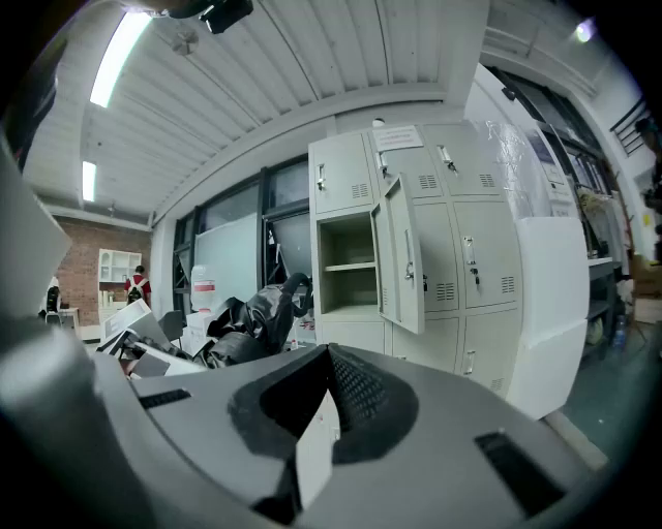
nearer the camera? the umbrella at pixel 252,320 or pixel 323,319 umbrella at pixel 252,320
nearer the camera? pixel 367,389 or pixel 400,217 pixel 367,389
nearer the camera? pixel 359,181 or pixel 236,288 pixel 359,181
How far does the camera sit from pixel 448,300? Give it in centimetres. 48.9
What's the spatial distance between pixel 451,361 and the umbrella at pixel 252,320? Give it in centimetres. 68.9
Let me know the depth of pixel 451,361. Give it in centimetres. 44.9
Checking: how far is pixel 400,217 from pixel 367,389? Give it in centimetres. 43.4
